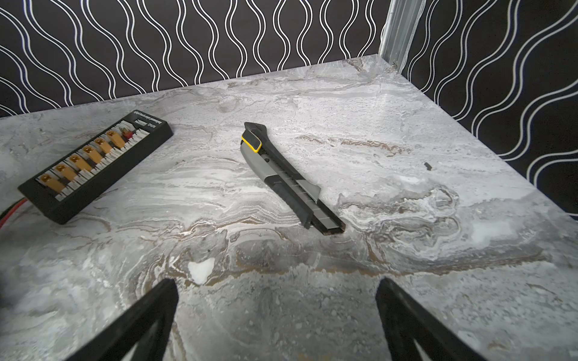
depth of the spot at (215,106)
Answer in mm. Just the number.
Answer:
310
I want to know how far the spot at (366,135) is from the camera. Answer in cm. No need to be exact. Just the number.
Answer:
24
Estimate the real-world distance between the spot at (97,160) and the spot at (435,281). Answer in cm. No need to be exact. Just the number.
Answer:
33
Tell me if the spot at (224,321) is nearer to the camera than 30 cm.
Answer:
yes
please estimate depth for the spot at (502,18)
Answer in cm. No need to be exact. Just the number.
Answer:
23
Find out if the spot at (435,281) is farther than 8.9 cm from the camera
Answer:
yes
